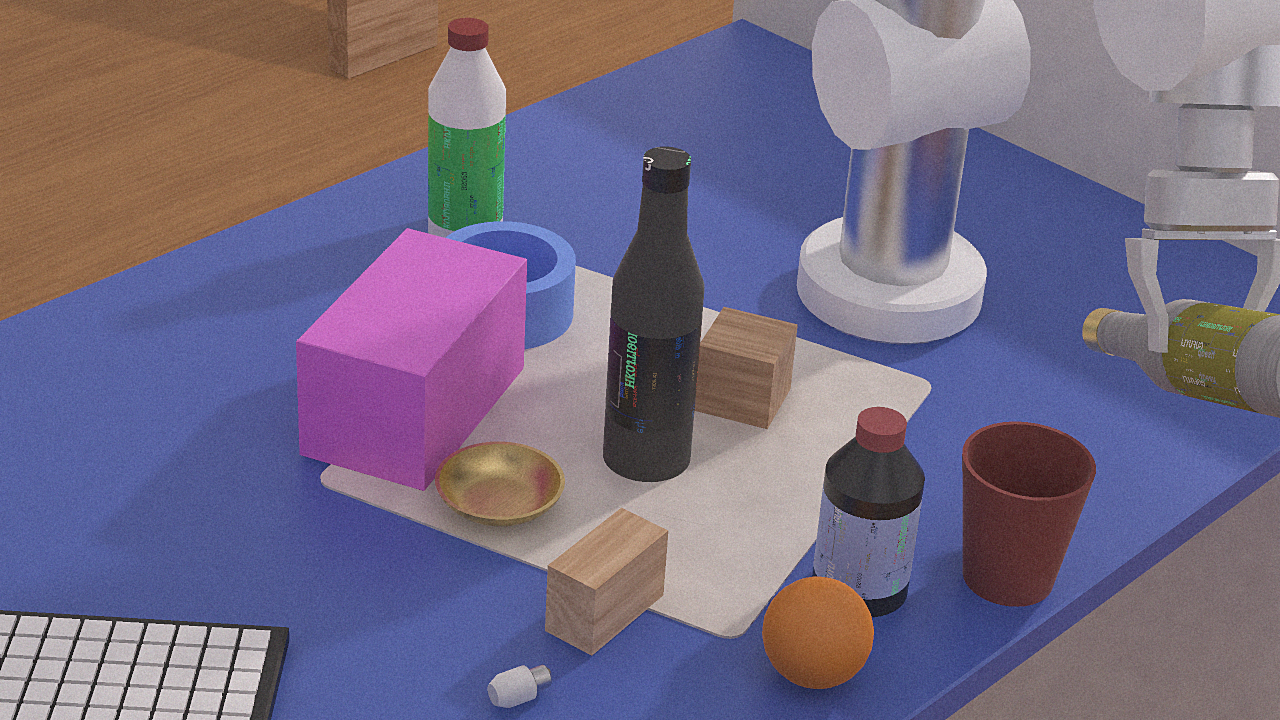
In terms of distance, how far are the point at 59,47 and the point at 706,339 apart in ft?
7.85

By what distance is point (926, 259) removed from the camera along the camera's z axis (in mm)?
1727

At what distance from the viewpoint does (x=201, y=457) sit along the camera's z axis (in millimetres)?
1570

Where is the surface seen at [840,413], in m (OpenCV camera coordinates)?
(0.141, 0.038, 1.651)

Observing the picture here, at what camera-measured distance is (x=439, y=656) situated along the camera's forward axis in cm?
141.7

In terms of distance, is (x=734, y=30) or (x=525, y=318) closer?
(x=525, y=318)

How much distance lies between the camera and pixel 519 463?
1.56m

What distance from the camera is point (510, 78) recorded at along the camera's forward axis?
12.295ft

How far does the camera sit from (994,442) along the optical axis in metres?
1.49

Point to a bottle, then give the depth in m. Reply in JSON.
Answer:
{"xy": [1200, 352], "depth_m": 1.410}

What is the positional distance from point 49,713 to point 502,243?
1.817 ft

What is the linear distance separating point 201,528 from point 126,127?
2.15 m

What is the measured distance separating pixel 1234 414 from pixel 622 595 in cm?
51.7

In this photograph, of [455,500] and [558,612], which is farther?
[455,500]

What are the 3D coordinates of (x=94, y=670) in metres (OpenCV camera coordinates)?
(-0.318, 0.181, 1.364)

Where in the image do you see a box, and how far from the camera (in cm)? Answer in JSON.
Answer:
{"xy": [411, 358], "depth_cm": 151.3}

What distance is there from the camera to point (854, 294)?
1722 millimetres

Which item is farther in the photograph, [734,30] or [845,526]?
[734,30]

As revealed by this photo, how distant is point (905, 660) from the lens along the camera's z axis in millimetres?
1437
